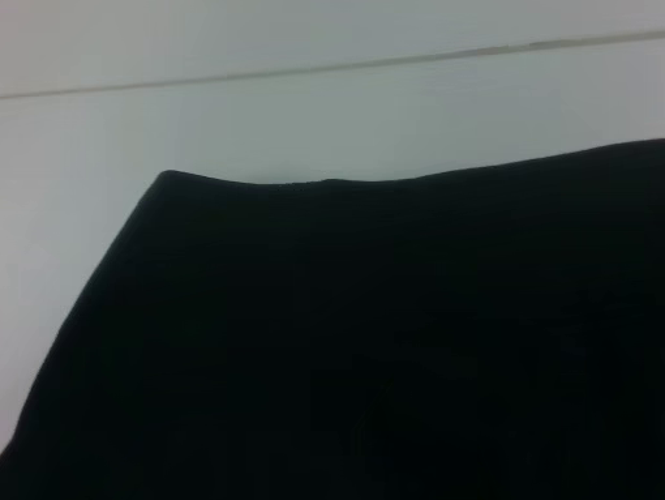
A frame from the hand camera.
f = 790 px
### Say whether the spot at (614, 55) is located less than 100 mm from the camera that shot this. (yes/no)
no

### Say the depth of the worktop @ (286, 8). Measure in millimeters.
449

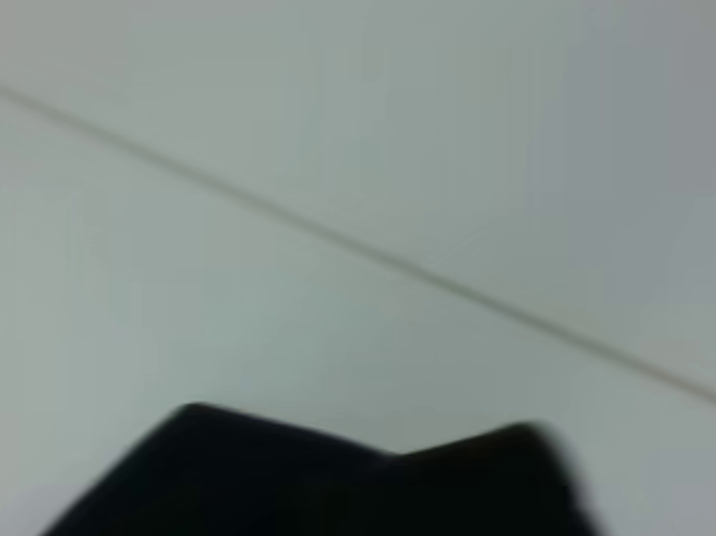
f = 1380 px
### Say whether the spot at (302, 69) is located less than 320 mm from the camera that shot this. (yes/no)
no

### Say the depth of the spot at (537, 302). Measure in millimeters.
429

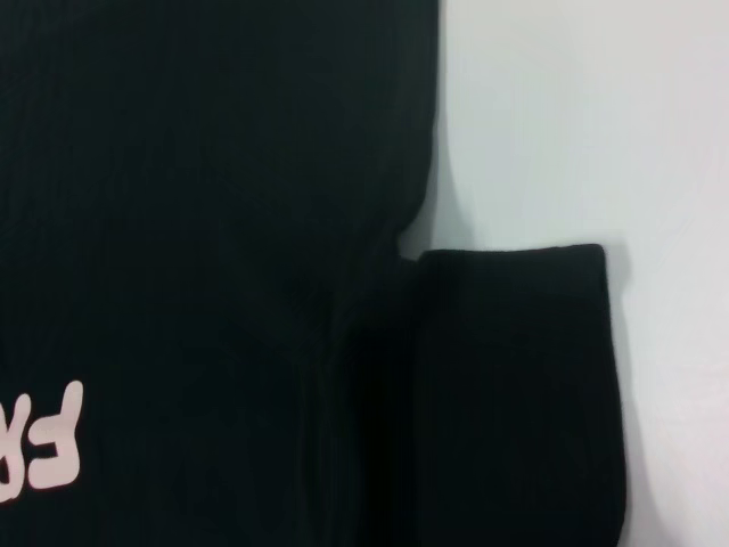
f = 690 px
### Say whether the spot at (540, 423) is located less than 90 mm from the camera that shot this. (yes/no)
no

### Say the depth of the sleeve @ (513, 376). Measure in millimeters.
216

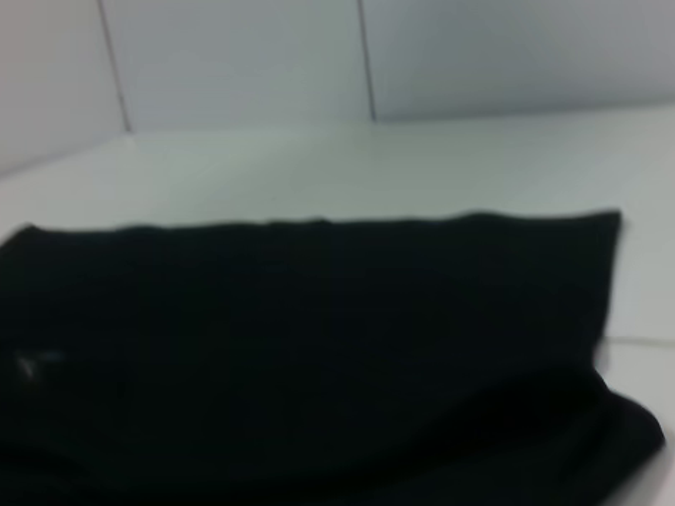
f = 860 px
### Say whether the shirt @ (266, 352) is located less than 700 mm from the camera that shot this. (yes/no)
yes

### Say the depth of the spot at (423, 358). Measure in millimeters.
446

